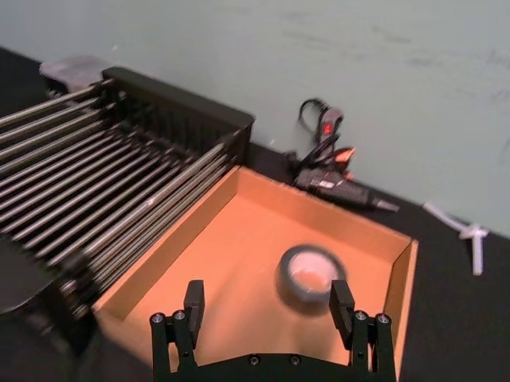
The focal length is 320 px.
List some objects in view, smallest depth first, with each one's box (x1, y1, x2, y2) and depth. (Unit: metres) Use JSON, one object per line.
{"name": "gray tape roll", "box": [277, 244, 346, 314], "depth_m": 0.301}
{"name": "orange cardboard box", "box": [95, 167, 418, 376], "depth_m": 0.326}
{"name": "white plastic connector", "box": [423, 202, 488, 275], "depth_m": 0.348}
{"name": "metal roller rack", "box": [0, 68, 254, 320], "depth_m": 0.353}
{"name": "black soldering iron", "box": [287, 99, 399, 212], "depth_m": 0.373}

